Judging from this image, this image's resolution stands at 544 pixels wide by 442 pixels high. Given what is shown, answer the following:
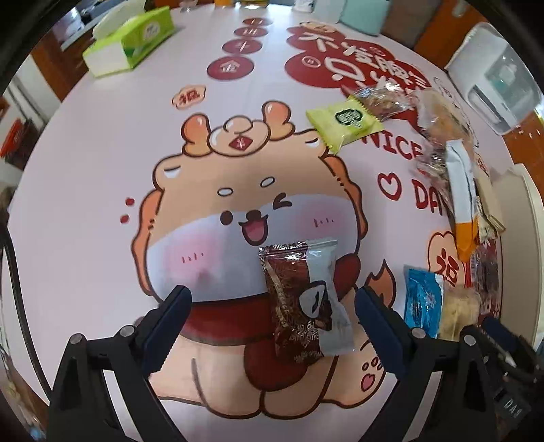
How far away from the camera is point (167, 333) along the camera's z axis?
0.255 feet

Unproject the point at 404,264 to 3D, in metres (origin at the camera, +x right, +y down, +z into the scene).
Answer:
(0.113, 0.028, 0.148)

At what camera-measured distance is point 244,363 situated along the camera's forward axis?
0.389ft

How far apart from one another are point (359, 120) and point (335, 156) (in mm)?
47

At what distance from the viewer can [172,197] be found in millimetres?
141

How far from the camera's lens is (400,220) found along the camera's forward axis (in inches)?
6.19

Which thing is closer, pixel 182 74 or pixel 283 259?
pixel 283 259

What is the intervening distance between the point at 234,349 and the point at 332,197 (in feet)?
0.43

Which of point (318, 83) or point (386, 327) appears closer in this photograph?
point (386, 327)

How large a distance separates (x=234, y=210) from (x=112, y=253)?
0.335 feet

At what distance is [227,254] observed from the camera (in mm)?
136

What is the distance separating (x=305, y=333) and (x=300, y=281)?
3.4 cm

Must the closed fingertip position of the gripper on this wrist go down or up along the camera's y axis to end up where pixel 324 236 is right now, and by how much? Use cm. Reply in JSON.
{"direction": "up", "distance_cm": 3.0}

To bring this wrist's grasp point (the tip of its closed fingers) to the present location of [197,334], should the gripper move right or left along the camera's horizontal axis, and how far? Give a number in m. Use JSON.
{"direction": "left", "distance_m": 0.048}

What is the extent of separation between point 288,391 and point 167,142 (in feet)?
0.71

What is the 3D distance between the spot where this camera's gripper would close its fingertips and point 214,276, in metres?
0.04

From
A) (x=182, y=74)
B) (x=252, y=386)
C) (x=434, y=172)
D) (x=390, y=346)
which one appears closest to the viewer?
(x=390, y=346)

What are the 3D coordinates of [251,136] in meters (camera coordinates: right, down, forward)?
(-0.016, -0.078, 0.160)

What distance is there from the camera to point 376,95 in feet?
0.52

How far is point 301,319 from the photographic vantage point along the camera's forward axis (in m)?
0.12

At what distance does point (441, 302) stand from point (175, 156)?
24.6 centimetres

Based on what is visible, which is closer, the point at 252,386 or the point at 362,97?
the point at 252,386

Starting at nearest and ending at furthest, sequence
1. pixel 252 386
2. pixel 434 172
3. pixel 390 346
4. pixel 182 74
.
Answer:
pixel 390 346
pixel 252 386
pixel 434 172
pixel 182 74

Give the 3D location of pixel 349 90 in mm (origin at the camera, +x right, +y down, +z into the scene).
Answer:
(93, -165, 194)

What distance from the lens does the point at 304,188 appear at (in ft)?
0.50

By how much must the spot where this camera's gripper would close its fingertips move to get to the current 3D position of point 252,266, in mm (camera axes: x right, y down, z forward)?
(-12, -11, 5)

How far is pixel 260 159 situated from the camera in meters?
0.16
